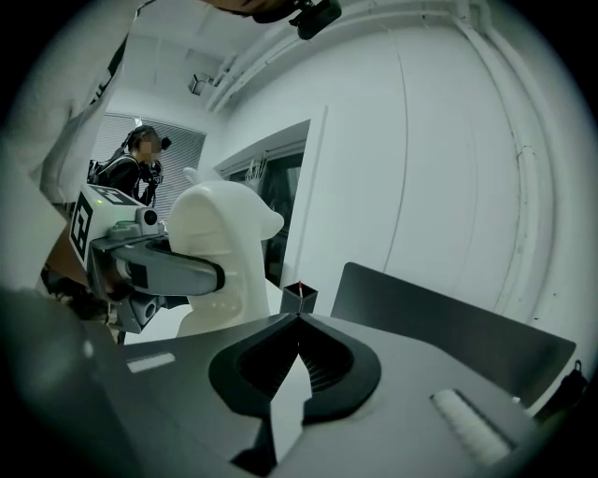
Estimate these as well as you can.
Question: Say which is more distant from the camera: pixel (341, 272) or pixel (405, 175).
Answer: pixel (341, 272)

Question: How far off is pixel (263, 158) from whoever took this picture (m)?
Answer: approximately 1.321 m

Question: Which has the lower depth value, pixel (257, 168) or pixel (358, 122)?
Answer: pixel (358, 122)

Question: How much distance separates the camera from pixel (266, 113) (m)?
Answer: approximately 1.075 m

